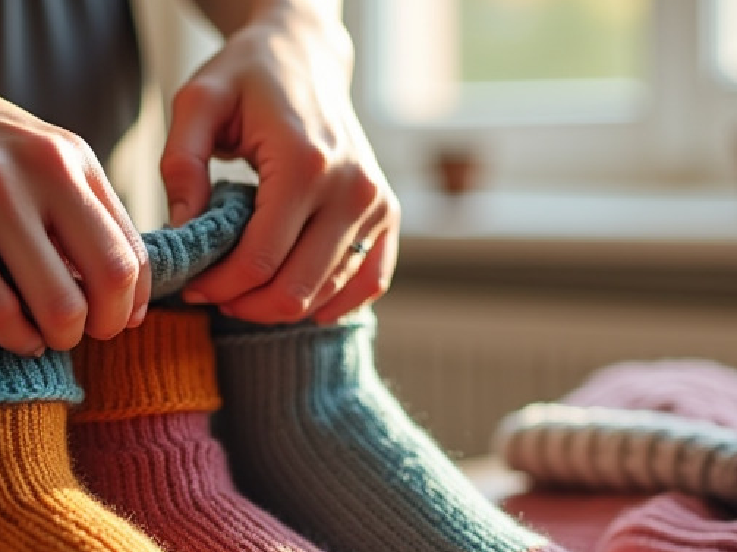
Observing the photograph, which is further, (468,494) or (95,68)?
(95,68)

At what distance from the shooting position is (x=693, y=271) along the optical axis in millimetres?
1818

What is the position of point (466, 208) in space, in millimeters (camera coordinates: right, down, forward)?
(120, -82, 2113)

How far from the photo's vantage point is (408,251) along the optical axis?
6.76ft

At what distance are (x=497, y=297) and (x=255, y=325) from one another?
1253 mm

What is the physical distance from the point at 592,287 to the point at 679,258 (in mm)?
169

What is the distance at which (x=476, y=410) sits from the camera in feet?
6.34

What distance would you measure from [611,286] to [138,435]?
4.11 feet

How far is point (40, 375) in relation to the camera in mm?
635

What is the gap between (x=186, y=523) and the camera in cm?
68

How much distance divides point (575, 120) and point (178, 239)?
1603mm

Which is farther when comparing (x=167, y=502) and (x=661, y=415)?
(x=661, y=415)

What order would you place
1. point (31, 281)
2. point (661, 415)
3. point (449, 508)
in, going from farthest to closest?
point (661, 415) → point (449, 508) → point (31, 281)

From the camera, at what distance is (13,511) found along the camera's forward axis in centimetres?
62

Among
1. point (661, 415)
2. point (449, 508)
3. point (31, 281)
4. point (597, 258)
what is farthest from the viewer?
point (597, 258)

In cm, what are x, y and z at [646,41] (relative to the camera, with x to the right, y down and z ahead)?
(34, -28, 212)

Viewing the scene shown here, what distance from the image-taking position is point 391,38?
242 cm

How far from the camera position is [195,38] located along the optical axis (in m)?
2.28

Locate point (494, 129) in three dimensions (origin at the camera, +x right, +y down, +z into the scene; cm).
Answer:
(17, -19, 229)

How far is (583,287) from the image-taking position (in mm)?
1916

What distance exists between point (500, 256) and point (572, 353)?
0.59 ft

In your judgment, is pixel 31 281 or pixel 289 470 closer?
pixel 31 281

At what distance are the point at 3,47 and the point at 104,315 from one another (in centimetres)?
44
